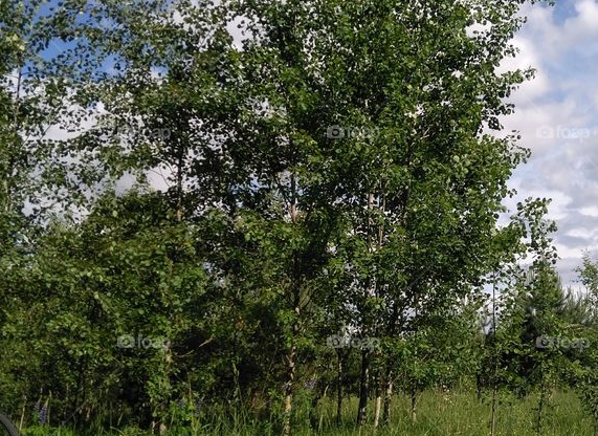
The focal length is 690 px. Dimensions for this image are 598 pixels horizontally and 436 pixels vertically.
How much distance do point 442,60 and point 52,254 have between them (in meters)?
8.11

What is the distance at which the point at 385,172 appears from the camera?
10674mm

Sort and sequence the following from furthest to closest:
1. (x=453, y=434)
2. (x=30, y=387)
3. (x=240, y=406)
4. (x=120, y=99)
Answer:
(x=30, y=387) → (x=120, y=99) → (x=240, y=406) → (x=453, y=434)

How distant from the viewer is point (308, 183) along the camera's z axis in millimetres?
11055

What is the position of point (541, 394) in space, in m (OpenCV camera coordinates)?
(3.59, 2.60, 10.16)

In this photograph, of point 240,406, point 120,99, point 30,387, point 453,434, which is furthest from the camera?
point 30,387

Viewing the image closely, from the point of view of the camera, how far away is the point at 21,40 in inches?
564

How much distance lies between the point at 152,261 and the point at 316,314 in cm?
292

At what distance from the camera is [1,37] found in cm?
1451

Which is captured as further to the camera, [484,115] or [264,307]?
[484,115]

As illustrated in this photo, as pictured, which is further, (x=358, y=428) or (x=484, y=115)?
(x=484, y=115)

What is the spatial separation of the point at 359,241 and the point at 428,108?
320 centimetres

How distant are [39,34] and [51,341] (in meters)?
6.54

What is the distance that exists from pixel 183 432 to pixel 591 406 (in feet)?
22.9

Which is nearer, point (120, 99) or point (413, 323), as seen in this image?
point (413, 323)

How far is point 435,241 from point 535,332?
2.39 metres

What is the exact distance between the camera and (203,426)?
1019cm

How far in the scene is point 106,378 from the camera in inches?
566

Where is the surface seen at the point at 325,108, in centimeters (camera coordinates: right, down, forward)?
(45, -188, 1174)

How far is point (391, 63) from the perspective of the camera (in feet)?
37.2

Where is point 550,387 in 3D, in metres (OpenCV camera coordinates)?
(4.15, 2.78, 11.32)

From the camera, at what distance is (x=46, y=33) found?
584 inches

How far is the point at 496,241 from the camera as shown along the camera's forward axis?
35.7 feet
